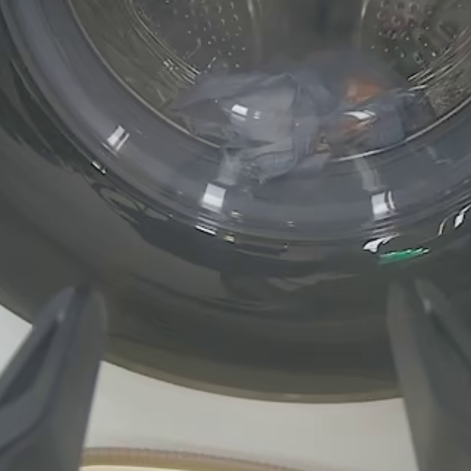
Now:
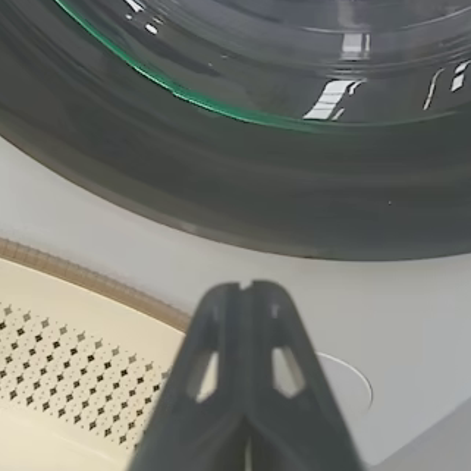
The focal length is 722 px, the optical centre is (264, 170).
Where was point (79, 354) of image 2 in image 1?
out of view
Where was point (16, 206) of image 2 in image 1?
[138, 414]
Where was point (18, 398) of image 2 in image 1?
out of view
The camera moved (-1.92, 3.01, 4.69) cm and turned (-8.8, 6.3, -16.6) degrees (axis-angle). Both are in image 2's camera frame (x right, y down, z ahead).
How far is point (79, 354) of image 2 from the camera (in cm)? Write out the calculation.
In image 1: out of view, so can't triangulate
Depth ≈ 47.8 cm
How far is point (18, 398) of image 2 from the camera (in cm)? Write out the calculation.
In image 1: out of view, so can't triangulate
Depth ≈ 49.9 cm
